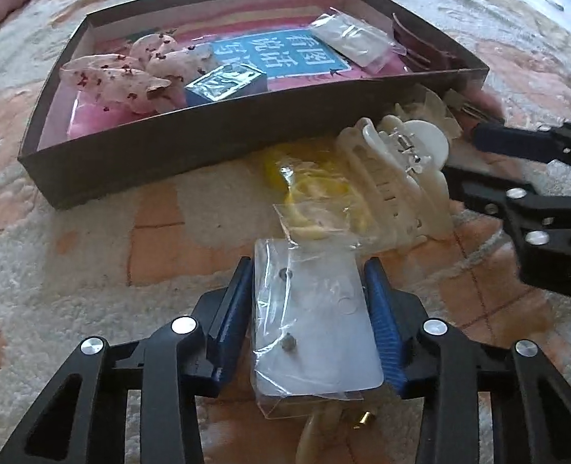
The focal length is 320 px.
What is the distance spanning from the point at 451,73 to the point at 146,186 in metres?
0.191

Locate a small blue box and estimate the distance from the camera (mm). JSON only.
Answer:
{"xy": [226, 82], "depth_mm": 158}

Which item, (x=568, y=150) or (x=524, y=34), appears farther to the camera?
(x=524, y=34)

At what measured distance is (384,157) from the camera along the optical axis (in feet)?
0.404

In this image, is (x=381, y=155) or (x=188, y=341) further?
(x=381, y=155)

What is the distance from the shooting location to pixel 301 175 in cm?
13.0

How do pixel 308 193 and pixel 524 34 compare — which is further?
pixel 524 34

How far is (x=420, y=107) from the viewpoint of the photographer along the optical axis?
0.155 meters

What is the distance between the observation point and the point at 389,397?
10.3cm

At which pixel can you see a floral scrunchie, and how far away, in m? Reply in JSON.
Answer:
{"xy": [129, 74], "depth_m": 0.140}

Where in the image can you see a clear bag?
[352, 38]

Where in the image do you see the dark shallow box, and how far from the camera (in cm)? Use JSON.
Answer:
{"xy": [144, 153], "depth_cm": 13.5}

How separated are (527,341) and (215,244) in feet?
0.393

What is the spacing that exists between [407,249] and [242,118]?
0.316 feet

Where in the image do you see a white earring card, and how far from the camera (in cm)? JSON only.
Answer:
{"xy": [316, 326], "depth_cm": 9.9}

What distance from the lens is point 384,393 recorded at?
4.07 inches

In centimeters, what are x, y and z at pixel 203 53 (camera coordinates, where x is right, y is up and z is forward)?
(-5.6, 11.4, 17.9)

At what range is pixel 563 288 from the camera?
75 millimetres

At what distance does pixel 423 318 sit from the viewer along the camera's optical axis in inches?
3.29

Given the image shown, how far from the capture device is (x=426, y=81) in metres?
0.157

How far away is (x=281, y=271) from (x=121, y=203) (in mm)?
91

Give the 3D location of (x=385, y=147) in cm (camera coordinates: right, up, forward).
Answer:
(4.2, 3.5, 12.5)
